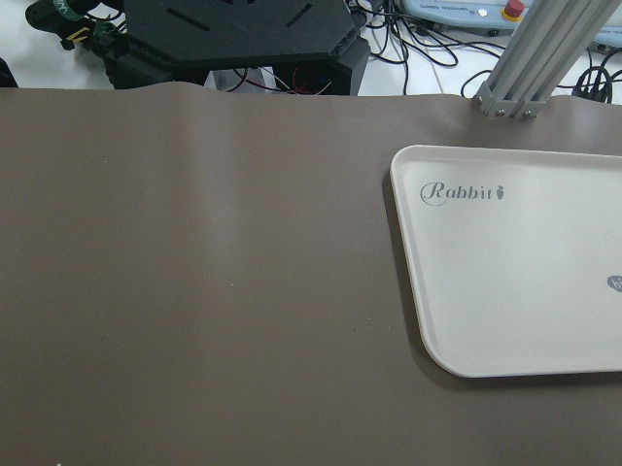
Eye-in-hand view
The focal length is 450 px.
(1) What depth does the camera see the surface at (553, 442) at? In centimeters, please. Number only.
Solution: 32.6
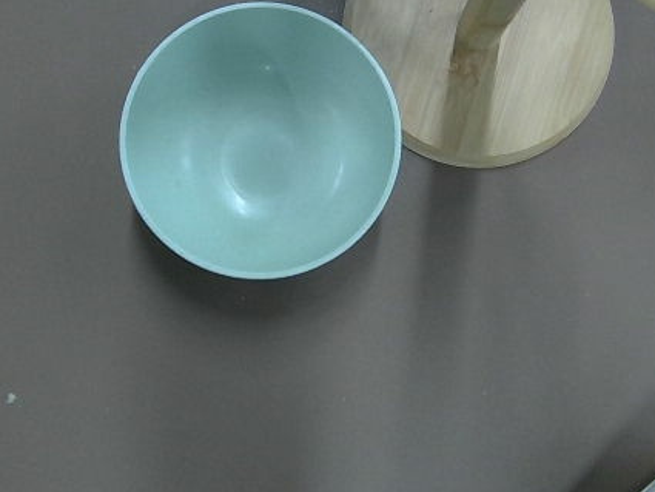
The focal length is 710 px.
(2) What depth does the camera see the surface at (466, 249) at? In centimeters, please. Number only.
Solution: 38.9
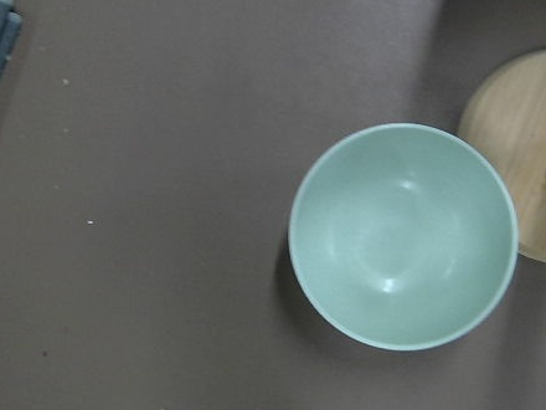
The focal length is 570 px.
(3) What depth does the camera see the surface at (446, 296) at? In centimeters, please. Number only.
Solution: 35.5
